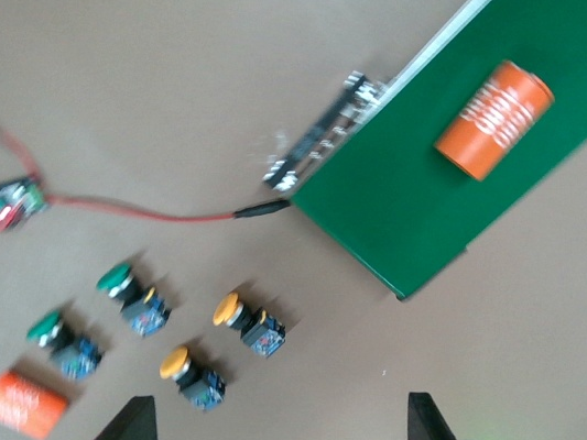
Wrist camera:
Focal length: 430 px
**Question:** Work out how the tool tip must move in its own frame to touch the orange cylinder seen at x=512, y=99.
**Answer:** right: 162 mm / up: 156 mm / forward: 172 mm

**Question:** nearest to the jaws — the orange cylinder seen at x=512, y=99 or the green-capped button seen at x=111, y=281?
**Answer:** the orange cylinder

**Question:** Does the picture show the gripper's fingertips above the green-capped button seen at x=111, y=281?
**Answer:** no

